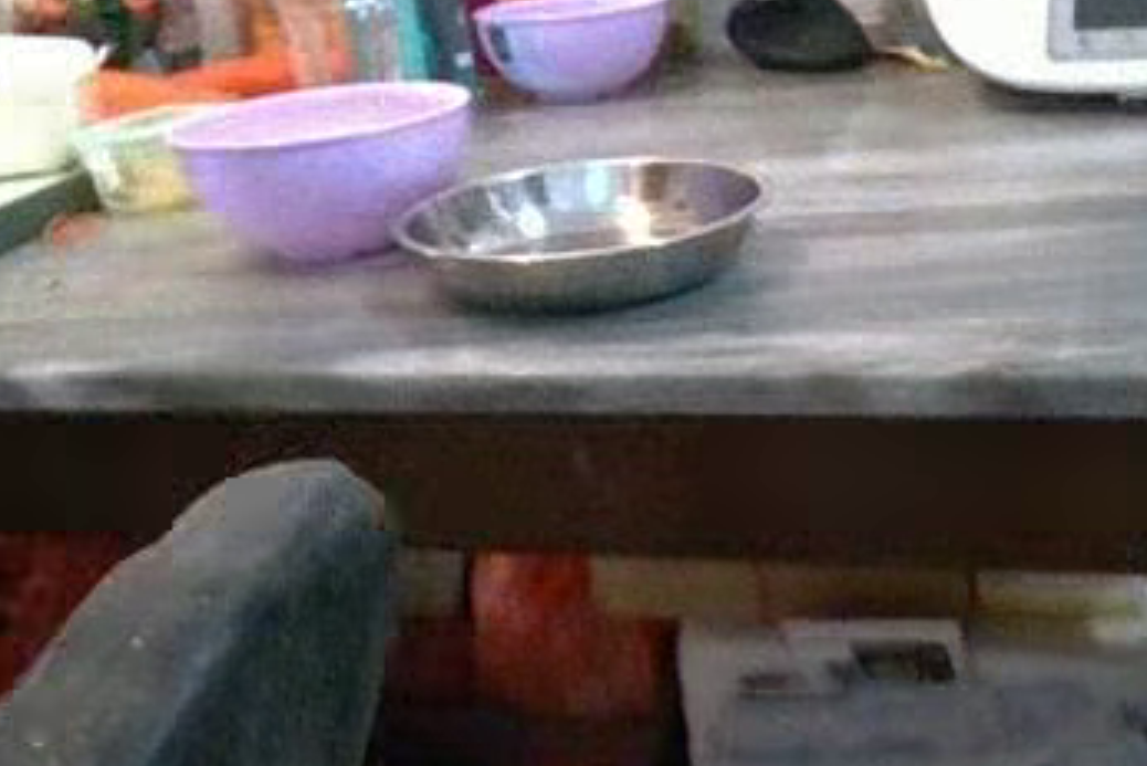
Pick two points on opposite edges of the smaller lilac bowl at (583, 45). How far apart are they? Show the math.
Actual size ≈ 13.1 cm
Opposite edges: (477, 52), (666, 41)
Apparent size = sqrt((666 - 477)^2 + (52 - 41)^2) = 189 px
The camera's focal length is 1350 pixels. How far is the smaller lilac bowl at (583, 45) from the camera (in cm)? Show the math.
Distance = focal length * actual size / apparent size = 1350 * 13.1 / 189 = 93.6 cm
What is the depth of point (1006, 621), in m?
1.037
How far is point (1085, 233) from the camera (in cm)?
55.7
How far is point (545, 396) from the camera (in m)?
0.467
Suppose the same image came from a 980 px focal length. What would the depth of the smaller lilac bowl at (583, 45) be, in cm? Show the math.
Distance = focal length * actual size / apparent size = 980 * 13.1 / 189 = 67.9 cm
